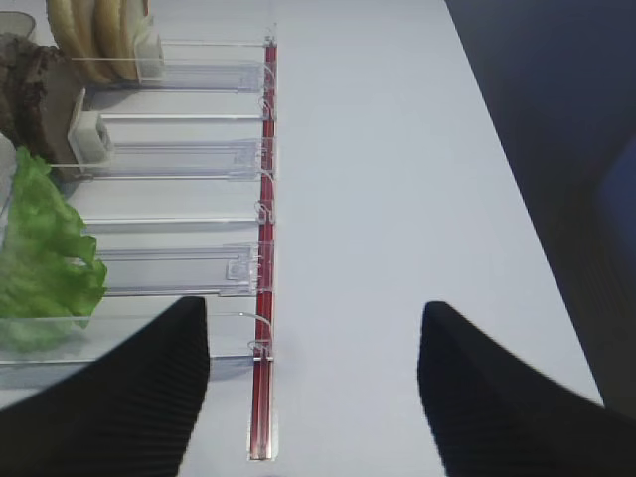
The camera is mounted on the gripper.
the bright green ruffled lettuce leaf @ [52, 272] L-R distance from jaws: 14.5 cm left
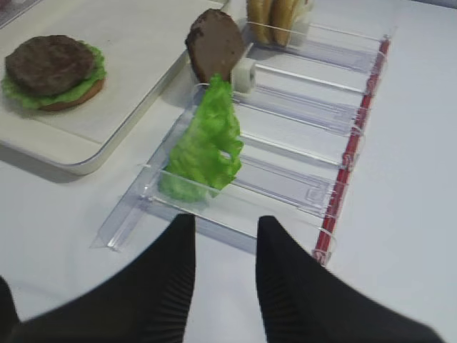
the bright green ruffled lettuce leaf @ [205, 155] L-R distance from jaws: 2.0 cm left
